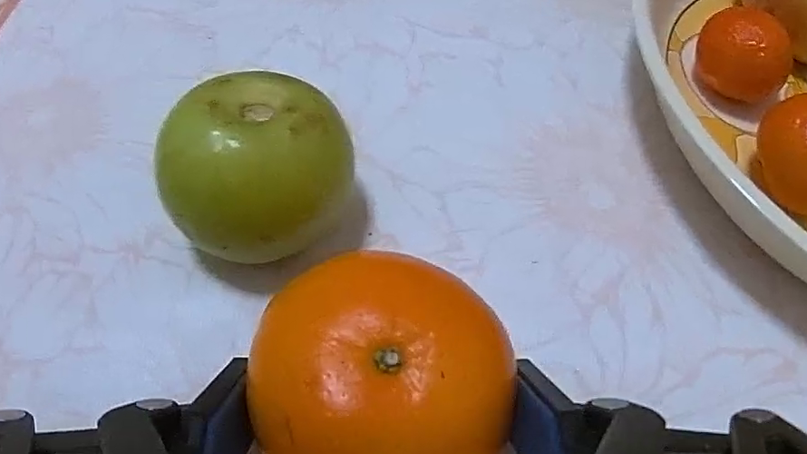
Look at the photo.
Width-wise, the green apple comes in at 5.1 cm.
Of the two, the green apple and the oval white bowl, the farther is the oval white bowl.
